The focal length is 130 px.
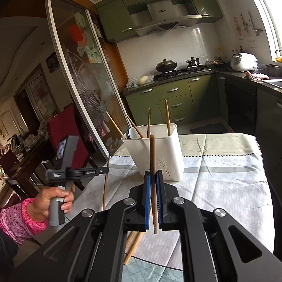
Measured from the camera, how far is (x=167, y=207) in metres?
0.075

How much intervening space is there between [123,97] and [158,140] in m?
1.629

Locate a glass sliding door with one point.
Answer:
[82,82]

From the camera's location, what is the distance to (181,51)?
173.8cm

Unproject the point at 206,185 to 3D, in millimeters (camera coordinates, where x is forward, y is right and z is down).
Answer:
(313, 172, 117)

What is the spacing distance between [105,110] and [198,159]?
1.052 metres

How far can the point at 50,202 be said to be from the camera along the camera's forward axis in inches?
8.70

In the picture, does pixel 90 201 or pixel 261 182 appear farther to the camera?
pixel 90 201

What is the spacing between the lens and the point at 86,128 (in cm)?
138.8

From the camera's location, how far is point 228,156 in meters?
0.357

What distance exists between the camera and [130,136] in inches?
15.05

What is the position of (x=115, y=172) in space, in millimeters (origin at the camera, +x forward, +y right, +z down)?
(500, -97, 122)

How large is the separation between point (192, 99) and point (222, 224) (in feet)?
6.018

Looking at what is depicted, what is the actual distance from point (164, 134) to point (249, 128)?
1144 mm

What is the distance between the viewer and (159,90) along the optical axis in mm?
1651

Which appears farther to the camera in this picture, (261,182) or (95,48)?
(95,48)

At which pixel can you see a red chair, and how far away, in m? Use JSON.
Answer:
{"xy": [65, 130], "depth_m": 1.044}

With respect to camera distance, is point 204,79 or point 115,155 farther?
point 204,79

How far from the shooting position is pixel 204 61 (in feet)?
5.738
